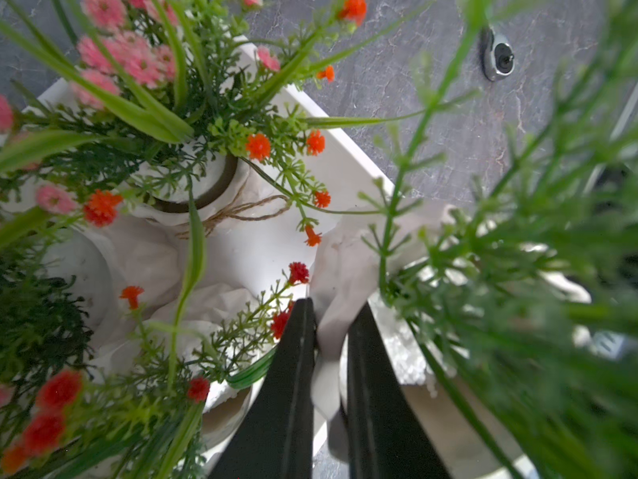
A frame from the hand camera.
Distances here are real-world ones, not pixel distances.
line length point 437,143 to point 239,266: 0.22 m
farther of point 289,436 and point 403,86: Point 403,86
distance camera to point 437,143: 0.26 m
